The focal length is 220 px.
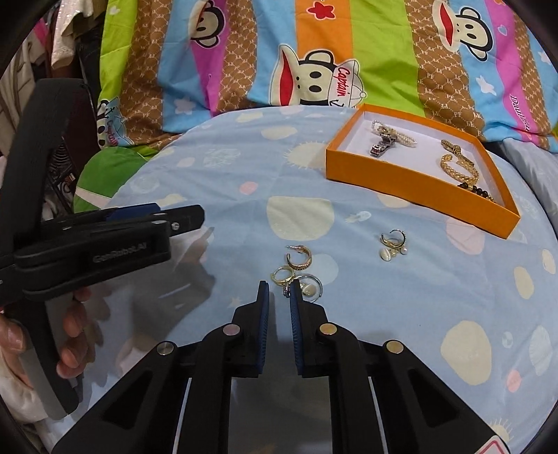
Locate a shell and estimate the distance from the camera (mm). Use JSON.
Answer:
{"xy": [310, 288], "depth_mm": 132}

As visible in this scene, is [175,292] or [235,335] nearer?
[235,335]

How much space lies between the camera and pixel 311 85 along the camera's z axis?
374mm

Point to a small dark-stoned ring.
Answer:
(287,292)

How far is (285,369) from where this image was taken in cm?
10.1

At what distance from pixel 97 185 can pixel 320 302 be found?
1.813 ft

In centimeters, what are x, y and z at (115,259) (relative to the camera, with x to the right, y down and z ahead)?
(-7.0, 1.0, 7.2)

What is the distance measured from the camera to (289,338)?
113 millimetres

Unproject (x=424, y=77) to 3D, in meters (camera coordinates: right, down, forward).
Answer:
(0.312, -0.340, 0.293)

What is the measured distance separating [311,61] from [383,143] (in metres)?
0.300

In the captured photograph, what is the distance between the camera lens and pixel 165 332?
0.394 feet

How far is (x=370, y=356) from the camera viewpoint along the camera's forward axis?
6.6 cm

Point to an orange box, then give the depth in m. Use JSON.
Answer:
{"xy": [401, 178], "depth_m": 0.160}

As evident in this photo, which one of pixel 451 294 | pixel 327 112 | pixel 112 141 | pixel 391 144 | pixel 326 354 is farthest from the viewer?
pixel 112 141

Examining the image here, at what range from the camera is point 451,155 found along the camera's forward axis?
210mm

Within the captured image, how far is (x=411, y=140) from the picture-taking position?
0.790 ft

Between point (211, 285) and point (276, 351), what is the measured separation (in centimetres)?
6.4

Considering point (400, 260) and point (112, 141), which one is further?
point (112, 141)

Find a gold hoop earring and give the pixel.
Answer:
[299, 260]

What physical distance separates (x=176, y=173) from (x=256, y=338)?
0.818 feet

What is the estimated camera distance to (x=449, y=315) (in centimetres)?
10.1
